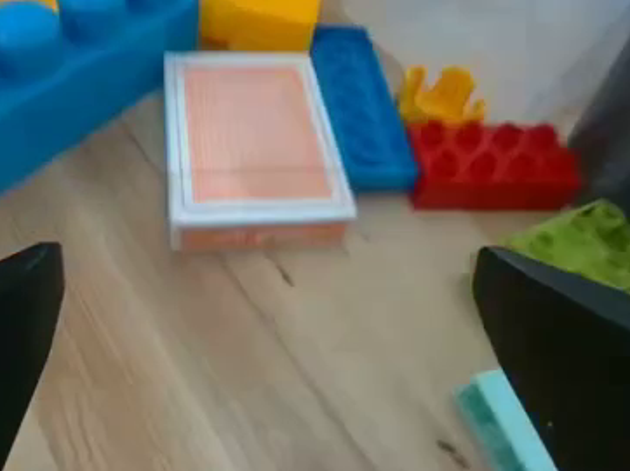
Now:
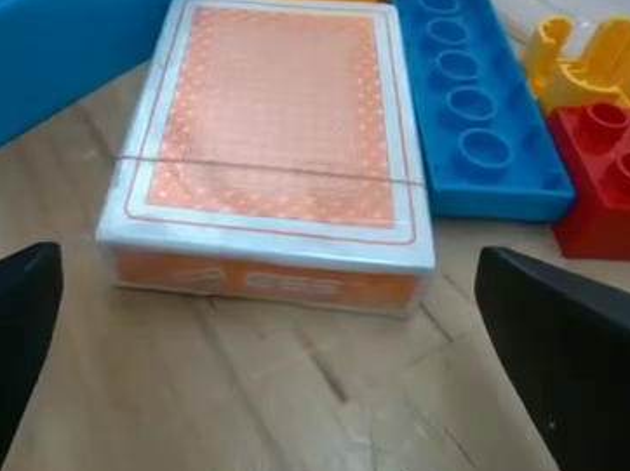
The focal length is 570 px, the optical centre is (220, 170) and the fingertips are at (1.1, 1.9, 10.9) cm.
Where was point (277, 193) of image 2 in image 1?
[263, 183]
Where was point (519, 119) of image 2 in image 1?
[387, 129]
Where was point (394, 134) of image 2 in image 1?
[321, 141]
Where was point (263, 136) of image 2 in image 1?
[247, 149]
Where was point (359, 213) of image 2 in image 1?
[310, 191]
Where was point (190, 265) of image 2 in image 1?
[225, 233]
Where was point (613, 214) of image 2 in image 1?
[437, 184]
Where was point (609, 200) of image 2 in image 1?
[435, 177]
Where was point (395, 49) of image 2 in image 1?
[317, 85]
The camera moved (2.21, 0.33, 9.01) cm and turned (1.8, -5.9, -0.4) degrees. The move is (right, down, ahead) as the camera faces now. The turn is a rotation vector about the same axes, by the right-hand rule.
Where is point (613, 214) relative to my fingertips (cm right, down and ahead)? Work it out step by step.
Same point in image 1: (437, 184)
Lens distortion: small
With the camera's turn undone = (437, 184) rotated by (-1.8, 5.9, 0.4) degrees = (507, 205)
Disparity in x = 507 - 613 = -106 px
Pixels from centre = 507 - 220 = 287 px
Depth = (focal length · move right - pixels from centre · move ahead) / disparity = (570 · 2.21 - 287 · 9.01) / (-106) = (1259.7 - 2585.87) / (-106) = -1326.17 / (-106) = 12.5 cm
Right of the camera = (x - centre x) · depth / focal length = (613 - 220) · 12.5 / 570 = 8.6 cm
Down from the camera = (y - centre y) · depth / focal length = (214 - 170) · 12.5 / 570 = 1.0 cm
Offset = (right, down, depth) - fingertips = (8.6, 1.0, 12.5) - (1.1, 1.9, 10.9) = (7.5, -0.9, 1.6) cm
If I closed now, would that point be between the fingertips? no
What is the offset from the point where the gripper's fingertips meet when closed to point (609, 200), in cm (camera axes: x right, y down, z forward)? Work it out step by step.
Same point in image 1: (435, 177)
Lens distortion: small
With the camera's turn undone = (435, 177) rotated by (-1.8, 5.9, 0.4) degrees = (505, 197)
Disparity in x = 505 - 609 = -104 px
Pixels from centre = 505 - 220 = 285 px
Depth = (focal length · move right - pixels from centre · move ahead) / disparity = (570 · 2.21 - 285 · 9.01) / (-104) = (1259.7 - 2567.85) / (-104) = -1308.15 / (-104) = 12.6 cm
Right of the camera = (x - centre x) · depth / focal length = (609 - 220) · 12.6 / 570 = 8.6 cm
Down from the camera = (y - centre y) · depth / focal length = (200 - 170) · 12.6 / 570 = 0.7 cm
Offset = (right, down, depth) - fingertips = (8.6, 0.7, 12.6) - (1.1, 1.9, 10.9) = (7.5, -1.2, 1.7) cm
If I closed now, would that point be between the fingertips? no
